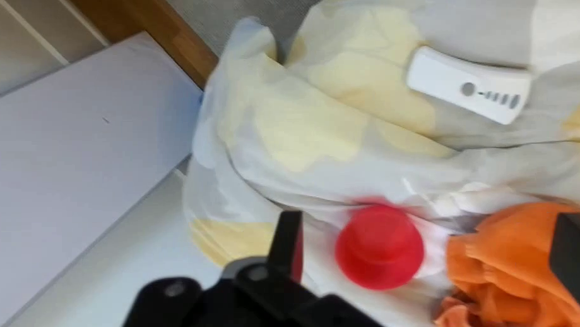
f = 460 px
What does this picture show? A gripper is held over rumpled white and yellow fabric with a round red container, an orange cloth and a white handheld device on it.
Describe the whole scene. A crumpled white cloth with yellow patches covers much of the view, with a red container, an orange cloth and a white device with grey buttons lying on it. A plain white surface is on the left, with a brown strip above it. Black gripper parts show at the bottom and right edges.
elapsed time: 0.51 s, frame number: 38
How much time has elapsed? 0.51 s
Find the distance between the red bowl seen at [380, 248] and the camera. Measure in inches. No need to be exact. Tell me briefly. 25 inches, roughly.
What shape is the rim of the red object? Round
